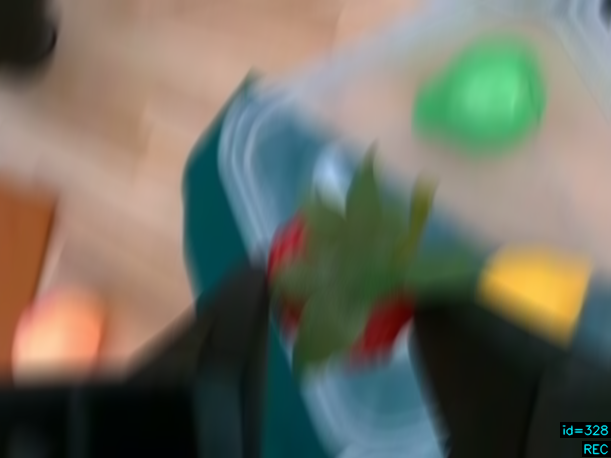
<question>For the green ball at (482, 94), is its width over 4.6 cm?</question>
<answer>yes</answer>
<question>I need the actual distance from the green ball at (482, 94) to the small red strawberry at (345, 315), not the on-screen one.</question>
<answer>approximately 16.5 cm</answer>
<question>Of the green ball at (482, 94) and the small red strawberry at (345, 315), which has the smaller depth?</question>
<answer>the small red strawberry</answer>
